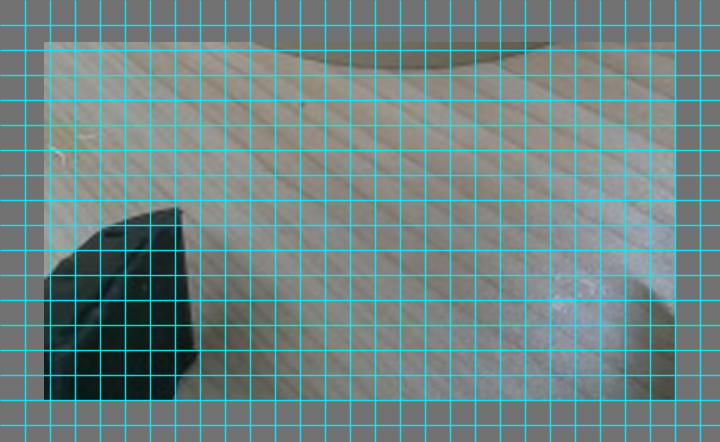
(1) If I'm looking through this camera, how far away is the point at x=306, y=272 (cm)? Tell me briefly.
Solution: Approximately 10.9 centimeters.
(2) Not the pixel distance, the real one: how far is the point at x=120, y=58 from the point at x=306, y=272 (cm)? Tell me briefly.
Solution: ~6.1 centimeters
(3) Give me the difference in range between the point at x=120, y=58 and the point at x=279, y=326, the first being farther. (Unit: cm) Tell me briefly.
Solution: 2.6 centimeters more distance.
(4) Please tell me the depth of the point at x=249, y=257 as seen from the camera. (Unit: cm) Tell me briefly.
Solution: Roughly 11.1 centimeters.
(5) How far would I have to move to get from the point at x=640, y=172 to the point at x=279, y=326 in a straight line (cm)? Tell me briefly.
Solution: 6.9 centimeters or so.
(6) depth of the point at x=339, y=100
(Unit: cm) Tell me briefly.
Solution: Approximately 12.5 centimeters.
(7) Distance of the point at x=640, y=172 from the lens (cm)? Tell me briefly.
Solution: Around 11.5 centimeters.
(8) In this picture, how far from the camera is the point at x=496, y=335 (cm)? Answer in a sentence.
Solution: The camera is 10.3 centimeters from the point at x=496, y=335.
